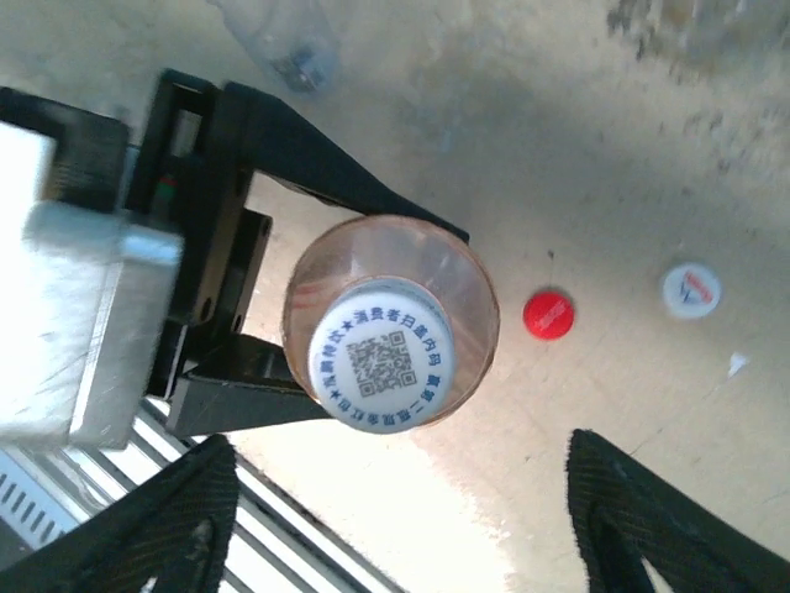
If the gripper pushed the red cap at <549, 314> sideways away from itself, which way would the red cap at <549, 314> slide, left or right, from the camera's view?
Options: left | right
-> right
Would light from a torch held at the red cap at <549, 314> have to travel right or left across the picture to reach the white cap at <383, 352>?
Options: right | left
-> left
